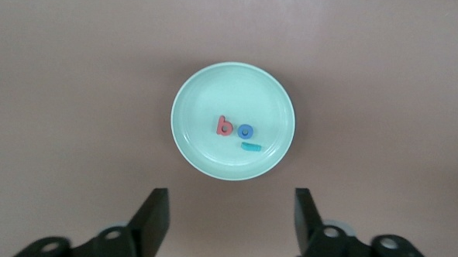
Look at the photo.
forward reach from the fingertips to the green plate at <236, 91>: 13.0 inches
